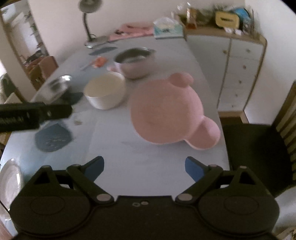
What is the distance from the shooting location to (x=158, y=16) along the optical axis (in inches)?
31.96

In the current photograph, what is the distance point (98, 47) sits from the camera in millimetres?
763

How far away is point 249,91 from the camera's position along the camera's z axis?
2.921 ft

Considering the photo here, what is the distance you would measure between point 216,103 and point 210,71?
0.33 metres

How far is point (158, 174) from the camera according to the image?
23.7cm

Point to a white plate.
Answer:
(9, 179)

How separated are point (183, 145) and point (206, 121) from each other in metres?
0.07

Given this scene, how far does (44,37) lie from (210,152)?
159.6 cm

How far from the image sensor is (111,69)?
1.658 feet

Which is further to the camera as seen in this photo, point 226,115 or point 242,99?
point 226,115

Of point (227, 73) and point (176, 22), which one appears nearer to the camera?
point (176, 22)

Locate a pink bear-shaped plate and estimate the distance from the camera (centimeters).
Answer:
(166, 114), 30.8 centimeters

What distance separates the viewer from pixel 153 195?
0.704 ft

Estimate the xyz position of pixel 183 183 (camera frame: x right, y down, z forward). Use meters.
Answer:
(0.067, 0.101, 0.218)

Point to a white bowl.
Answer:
(105, 92)

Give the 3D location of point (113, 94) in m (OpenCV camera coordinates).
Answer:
(-0.075, -0.074, 0.320)

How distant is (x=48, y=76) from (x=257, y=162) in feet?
5.52

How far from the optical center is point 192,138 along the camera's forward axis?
0.800 feet

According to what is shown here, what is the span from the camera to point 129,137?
0.973ft

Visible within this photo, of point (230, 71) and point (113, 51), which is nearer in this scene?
point (113, 51)
